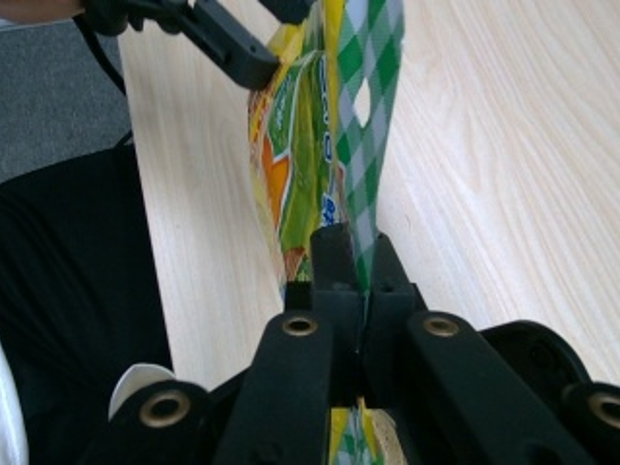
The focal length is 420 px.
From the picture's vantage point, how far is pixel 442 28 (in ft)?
1.194

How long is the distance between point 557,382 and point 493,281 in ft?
0.616

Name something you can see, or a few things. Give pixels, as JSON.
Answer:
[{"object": "pouch", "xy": [326, 146]}]

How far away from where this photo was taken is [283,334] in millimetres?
69

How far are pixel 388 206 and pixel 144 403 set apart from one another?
26.7 cm

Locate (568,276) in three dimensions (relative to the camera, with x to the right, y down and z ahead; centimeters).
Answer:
(18.3, 3.1, 29.6)

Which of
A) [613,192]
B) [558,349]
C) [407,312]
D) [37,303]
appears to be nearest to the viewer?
[407,312]

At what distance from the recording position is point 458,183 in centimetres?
31.6

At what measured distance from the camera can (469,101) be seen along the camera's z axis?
1.115 ft

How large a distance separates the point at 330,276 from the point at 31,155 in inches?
44.70

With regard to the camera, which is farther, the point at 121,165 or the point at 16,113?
the point at 16,113

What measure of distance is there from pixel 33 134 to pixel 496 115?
3.474ft

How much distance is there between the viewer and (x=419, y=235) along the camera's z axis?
30.1cm

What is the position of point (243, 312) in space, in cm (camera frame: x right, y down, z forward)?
(-4.4, 5.3, 27.9)

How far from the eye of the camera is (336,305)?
0.079 m

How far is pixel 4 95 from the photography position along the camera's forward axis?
102.8 cm

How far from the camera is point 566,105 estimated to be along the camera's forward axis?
1.125 feet

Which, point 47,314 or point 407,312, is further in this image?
point 47,314
